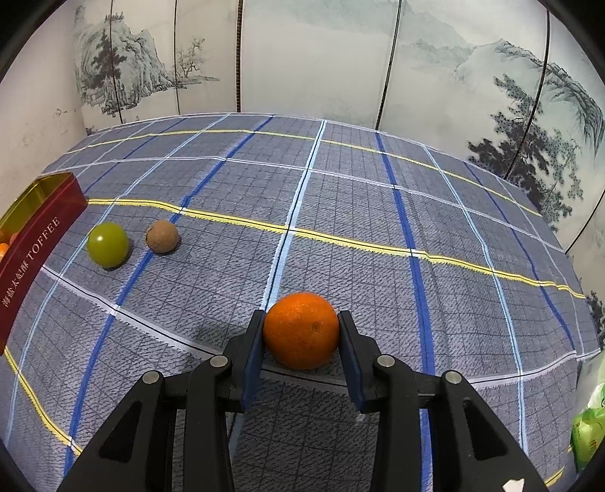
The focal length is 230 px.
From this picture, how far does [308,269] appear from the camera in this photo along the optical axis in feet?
0.533

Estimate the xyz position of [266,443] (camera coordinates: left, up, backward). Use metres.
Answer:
(0.017, -0.093, -0.087)

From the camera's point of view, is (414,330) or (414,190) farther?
(414,190)

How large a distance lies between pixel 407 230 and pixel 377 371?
0.161 m

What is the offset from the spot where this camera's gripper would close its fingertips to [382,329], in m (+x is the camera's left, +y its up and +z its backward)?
(-0.051, -0.009, -0.005)

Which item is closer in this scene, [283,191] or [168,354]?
[168,354]

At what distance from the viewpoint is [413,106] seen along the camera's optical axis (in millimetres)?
564

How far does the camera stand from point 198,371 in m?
0.068

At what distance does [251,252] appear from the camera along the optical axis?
6.65 inches

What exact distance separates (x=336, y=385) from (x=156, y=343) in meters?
0.109

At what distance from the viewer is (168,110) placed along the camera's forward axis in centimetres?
90.5

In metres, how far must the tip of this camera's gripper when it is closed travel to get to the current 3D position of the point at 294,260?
0.051

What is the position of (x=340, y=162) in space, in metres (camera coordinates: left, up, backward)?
(-0.052, 0.122, -0.281)

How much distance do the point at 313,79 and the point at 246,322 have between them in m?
0.771

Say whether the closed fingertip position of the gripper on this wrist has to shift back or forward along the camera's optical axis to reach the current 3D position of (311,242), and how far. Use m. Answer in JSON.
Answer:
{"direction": "forward", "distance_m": 0.051}

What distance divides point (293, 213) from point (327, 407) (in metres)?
0.155

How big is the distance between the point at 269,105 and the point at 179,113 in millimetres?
604

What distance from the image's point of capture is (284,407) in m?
0.101

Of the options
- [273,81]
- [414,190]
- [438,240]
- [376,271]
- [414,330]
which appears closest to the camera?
[414,330]

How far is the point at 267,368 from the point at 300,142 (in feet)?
1.001

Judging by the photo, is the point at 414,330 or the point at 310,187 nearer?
the point at 414,330

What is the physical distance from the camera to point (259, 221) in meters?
0.192

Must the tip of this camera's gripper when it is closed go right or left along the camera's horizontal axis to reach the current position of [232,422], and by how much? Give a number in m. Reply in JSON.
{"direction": "left", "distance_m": 0.036}

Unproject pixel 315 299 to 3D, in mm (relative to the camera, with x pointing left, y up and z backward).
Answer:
(-7, -20, -110)

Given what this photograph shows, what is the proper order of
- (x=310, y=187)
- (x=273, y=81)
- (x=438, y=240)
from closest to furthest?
(x=438, y=240) < (x=310, y=187) < (x=273, y=81)

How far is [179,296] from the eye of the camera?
13.9 centimetres

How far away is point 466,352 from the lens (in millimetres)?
121
